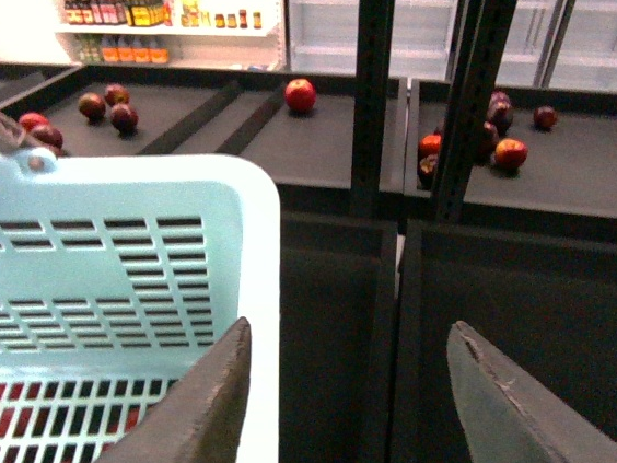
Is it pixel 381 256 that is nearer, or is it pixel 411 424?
pixel 411 424

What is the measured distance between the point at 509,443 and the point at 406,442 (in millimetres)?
440

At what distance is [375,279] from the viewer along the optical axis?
29.52 inches

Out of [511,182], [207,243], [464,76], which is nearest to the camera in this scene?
[207,243]

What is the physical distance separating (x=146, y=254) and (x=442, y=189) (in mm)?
595

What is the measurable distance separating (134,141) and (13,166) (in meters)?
1.062

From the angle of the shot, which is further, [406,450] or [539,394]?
[406,450]

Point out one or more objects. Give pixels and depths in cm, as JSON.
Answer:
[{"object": "basket", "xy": [131, 194], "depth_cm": 23.5}]

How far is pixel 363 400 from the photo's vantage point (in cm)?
55.9

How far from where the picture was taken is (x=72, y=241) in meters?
0.265

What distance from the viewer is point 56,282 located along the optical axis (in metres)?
0.286

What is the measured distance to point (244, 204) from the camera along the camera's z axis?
0.223m

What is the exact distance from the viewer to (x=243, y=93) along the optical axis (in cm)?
151.8

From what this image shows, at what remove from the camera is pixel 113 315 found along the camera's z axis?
0.319m

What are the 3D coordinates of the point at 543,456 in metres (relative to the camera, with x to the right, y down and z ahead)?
(0.035, 0.034, 0.064)

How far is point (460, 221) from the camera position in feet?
2.727

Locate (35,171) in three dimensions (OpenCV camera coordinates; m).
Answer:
(-0.142, -0.031, 0.227)

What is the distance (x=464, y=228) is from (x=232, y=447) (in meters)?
0.739
